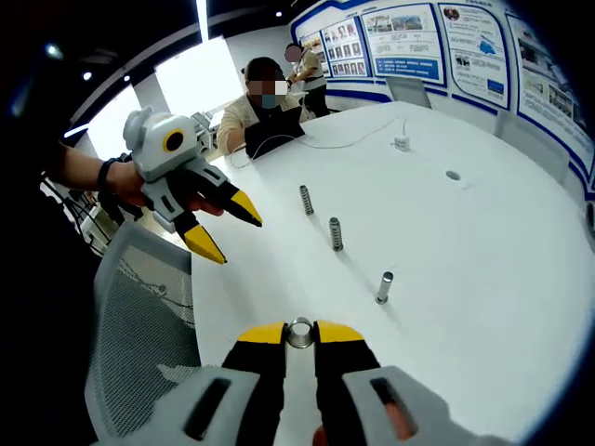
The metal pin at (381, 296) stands 5.8 centimeters high.
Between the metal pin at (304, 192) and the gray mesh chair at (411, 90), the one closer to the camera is the metal pin.
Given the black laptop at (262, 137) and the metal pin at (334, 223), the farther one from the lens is the black laptop.
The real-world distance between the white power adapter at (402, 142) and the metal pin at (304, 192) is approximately 32.7 centimeters.
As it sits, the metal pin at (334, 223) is 5.6 centimeters tall.
